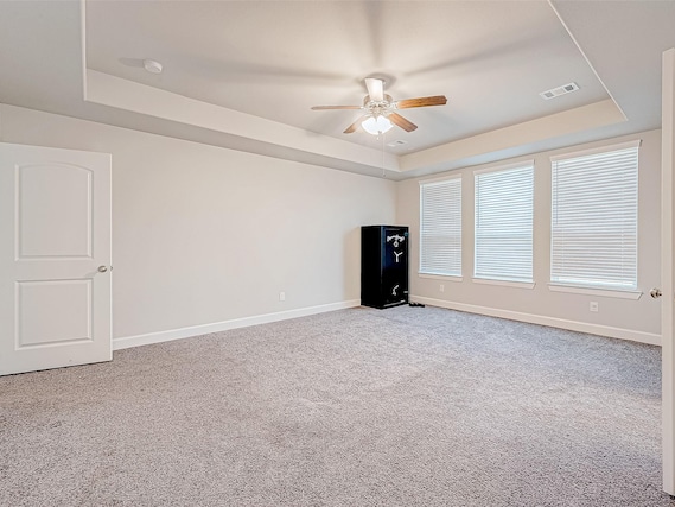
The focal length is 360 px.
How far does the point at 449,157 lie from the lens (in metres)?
5.33

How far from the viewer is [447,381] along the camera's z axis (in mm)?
2905

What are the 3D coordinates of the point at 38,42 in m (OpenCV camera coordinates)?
(-1.91, -1.35, 2.33)

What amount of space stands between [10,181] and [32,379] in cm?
167

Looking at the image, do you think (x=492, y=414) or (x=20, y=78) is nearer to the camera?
(x=492, y=414)

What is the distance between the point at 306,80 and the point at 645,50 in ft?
8.29

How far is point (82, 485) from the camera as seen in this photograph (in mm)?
1682

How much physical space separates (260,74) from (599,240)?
4.28 m

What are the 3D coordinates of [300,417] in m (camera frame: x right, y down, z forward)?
(-0.24, 1.05, 2.32)

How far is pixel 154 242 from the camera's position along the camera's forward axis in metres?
4.14

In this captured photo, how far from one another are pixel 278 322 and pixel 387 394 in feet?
8.82

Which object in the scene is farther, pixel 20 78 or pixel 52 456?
pixel 20 78

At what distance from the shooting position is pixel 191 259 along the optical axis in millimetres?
4409

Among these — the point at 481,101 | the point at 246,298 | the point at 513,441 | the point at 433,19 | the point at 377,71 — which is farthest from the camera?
the point at 246,298

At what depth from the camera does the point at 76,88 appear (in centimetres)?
299

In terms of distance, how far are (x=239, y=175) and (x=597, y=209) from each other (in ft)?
14.8

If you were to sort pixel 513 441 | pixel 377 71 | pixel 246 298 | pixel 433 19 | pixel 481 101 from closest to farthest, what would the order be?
pixel 513 441 < pixel 433 19 < pixel 377 71 < pixel 481 101 < pixel 246 298

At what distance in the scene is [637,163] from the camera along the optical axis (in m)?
4.04

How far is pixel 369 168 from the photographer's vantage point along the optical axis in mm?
5814

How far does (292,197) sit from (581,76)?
12.0 ft

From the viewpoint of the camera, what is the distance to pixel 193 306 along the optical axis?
443cm

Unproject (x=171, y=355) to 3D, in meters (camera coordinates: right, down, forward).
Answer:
(-1.66, 1.02, 3.63)

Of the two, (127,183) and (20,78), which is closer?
(20,78)
